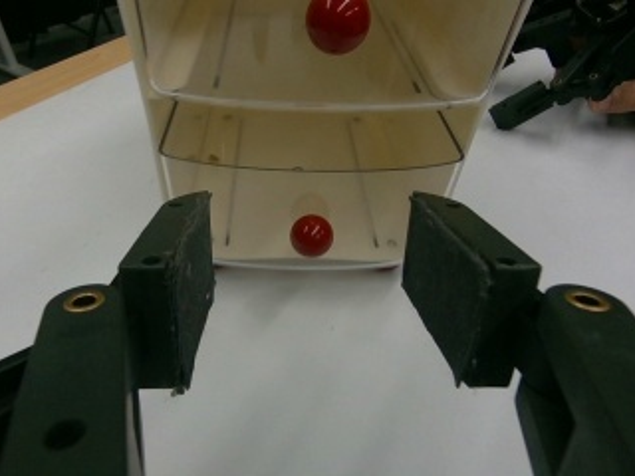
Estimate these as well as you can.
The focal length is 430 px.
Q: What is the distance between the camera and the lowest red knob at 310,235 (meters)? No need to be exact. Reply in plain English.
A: The lowest red knob at 310,235 is at a depth of 0.18 meters.
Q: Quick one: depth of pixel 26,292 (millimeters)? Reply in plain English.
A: From where the picture was taken, pixel 26,292 is about 206 millimeters away.
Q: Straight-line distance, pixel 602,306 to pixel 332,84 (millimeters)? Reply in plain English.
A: Pixel 602,306 and pixel 332,84 are 110 millimeters apart.
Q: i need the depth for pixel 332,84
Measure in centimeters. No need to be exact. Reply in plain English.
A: Pixel 332,84 lies at roughly 15 centimeters from the camera.
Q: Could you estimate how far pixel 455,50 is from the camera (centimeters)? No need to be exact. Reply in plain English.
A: From where the picture was taken, pixel 455,50 is about 15 centimeters away.
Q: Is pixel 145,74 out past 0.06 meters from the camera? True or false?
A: True
